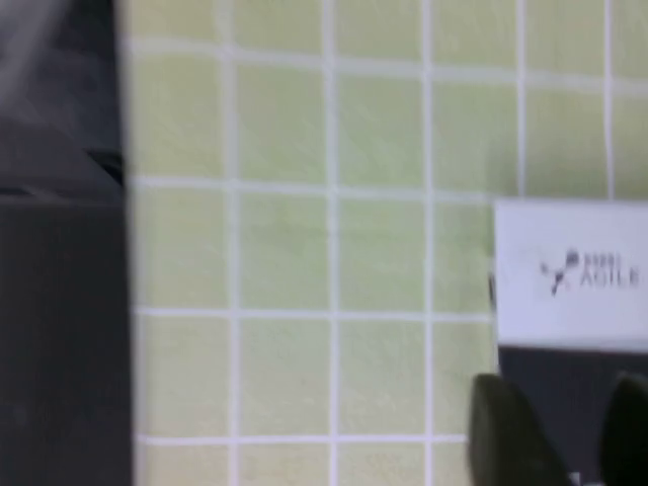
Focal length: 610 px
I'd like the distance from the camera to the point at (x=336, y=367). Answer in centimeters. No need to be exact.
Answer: 27 centimeters.
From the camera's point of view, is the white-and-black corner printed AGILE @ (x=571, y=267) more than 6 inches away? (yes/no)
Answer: Yes.
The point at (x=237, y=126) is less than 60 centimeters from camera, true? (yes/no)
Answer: Yes.
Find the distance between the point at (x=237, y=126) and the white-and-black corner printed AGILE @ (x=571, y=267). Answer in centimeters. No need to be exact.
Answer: 17 centimeters.
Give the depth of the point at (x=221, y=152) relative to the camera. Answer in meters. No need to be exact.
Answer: 0.27 meters.
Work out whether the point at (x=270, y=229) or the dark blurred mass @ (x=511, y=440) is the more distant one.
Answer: The point at (x=270, y=229).
